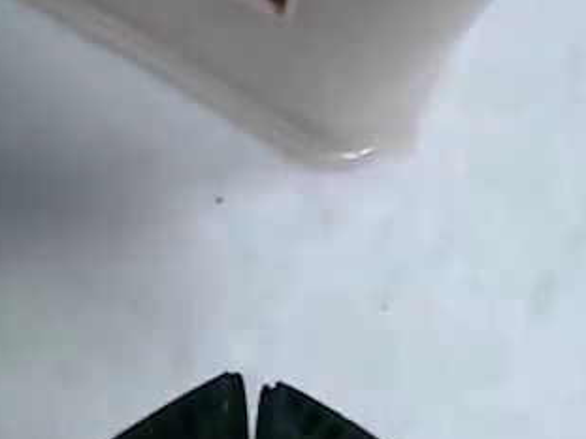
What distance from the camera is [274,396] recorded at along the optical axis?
0.423ft

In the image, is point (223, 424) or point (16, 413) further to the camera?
point (16, 413)

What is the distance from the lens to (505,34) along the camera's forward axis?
7.79 inches

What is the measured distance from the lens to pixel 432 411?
18.3cm

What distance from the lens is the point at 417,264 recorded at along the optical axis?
7.38 inches

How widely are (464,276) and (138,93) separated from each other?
81 mm

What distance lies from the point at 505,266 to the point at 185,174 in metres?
0.073

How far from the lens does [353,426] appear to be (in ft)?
0.396

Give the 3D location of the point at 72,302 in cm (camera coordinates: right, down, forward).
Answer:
(-4.6, 1.7, 17.8)

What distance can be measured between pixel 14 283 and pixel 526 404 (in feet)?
0.370

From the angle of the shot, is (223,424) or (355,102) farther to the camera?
(355,102)

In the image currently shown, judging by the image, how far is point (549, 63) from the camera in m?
0.198

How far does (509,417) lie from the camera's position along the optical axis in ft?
0.605

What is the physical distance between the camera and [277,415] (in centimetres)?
12.4

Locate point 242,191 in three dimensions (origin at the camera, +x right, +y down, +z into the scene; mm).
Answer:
(-11, -6, 185)

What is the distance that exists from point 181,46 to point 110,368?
0.220 ft

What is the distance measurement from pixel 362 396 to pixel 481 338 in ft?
0.096

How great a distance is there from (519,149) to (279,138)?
5.4 cm

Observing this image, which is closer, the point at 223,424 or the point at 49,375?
the point at 223,424

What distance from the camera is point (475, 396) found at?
184mm

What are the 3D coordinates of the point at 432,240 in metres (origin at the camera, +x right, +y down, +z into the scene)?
(0.031, 0.005, 0.189)
